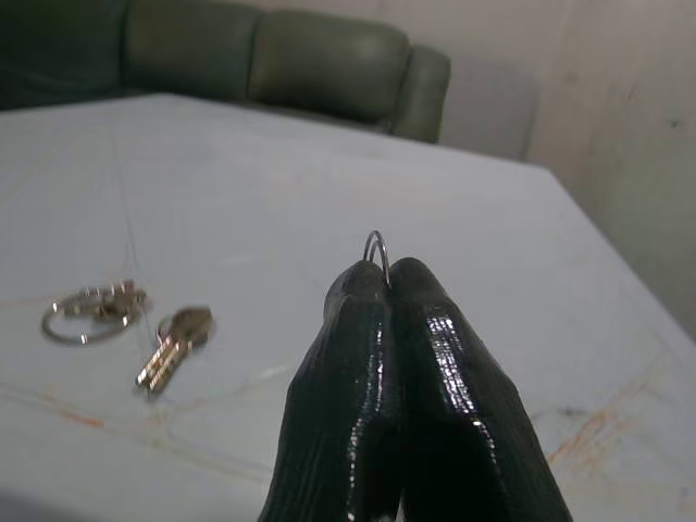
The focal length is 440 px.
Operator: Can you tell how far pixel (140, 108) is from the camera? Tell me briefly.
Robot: The range from the camera to pixel (140, 108) is 0.698 m.
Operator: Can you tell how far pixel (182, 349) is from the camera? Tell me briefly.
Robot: The range from the camera to pixel (182, 349) is 0.208 m.
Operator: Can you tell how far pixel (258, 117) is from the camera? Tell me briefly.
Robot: The range from the camera to pixel (258, 117) is 0.760 m.
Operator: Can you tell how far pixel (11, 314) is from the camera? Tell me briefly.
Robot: The range from the camera to pixel (11, 314) is 0.214 m.
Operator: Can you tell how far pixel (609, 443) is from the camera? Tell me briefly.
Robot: The range from the camera to pixel (609, 443) is 0.199 m.
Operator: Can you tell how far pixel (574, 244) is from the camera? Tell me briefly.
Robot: The range from the camera to pixel (574, 244) is 0.437 m.
